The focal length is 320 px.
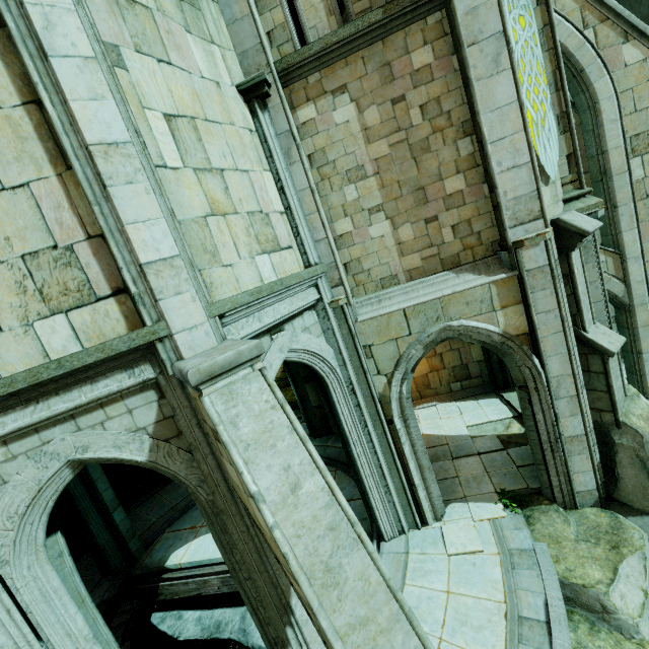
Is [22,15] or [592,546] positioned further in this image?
[592,546]

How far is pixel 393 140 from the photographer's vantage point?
6.88 meters

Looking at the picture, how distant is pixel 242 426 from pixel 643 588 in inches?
325

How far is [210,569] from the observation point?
9.70 meters

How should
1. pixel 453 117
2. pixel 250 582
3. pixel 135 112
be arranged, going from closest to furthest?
1. pixel 135 112
2. pixel 250 582
3. pixel 453 117

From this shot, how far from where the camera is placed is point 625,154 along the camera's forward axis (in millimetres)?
10234

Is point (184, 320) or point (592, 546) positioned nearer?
point (184, 320)

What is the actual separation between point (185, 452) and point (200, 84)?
604cm

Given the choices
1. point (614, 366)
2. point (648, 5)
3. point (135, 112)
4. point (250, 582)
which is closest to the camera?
point (135, 112)

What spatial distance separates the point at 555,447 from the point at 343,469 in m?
6.75

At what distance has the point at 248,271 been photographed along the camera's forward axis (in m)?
5.74

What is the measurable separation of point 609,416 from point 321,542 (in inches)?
298

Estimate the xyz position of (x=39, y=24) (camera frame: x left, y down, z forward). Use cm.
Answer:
(311, -327, 354)

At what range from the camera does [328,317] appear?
729 centimetres

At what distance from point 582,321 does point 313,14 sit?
849 cm

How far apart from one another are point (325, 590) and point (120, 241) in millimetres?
4463

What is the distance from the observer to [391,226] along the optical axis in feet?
24.0

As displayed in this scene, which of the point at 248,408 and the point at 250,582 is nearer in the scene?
the point at 248,408

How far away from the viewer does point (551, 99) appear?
271 inches

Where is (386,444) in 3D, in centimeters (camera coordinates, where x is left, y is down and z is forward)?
(-152, 293, 791)

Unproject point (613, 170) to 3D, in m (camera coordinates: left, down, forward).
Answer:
(-9.20, -4.90, 10.34)

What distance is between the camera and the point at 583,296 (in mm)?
7039

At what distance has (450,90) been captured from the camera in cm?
651
